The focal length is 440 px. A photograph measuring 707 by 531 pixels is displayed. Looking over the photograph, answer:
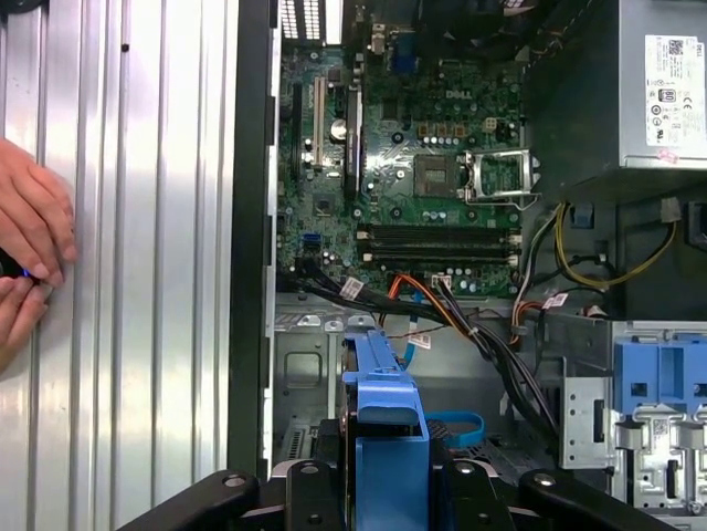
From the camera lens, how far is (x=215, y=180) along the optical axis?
0.448 meters

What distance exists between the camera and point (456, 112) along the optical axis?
44.1 centimetres

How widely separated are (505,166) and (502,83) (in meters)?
0.086

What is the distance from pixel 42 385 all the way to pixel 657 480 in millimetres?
536

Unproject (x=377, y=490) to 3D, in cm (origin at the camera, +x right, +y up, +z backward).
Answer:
(0.7, -6.0, -12.0)

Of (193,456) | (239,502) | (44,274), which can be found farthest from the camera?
(193,456)

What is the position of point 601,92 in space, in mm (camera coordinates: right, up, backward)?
(185, 133, -321)

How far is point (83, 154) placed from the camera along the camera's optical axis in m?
0.443

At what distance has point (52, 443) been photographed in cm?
43.1

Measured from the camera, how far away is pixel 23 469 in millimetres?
430

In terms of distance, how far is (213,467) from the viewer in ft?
1.433

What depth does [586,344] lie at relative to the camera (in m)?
0.325

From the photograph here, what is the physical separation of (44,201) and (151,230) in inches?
3.82

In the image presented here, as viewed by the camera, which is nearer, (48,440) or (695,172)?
(695,172)

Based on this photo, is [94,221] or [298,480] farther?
[94,221]

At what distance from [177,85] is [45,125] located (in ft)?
0.454

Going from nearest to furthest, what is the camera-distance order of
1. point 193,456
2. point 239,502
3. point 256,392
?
1. point 239,502
2. point 256,392
3. point 193,456

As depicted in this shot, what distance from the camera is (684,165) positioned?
30.2 cm

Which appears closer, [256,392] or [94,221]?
[256,392]

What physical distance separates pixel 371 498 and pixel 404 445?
0.017 m

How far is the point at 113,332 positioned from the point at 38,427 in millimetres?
119

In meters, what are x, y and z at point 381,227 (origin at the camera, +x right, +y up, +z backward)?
(0.029, 0.043, -0.428)

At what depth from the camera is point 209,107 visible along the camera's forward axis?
451 mm
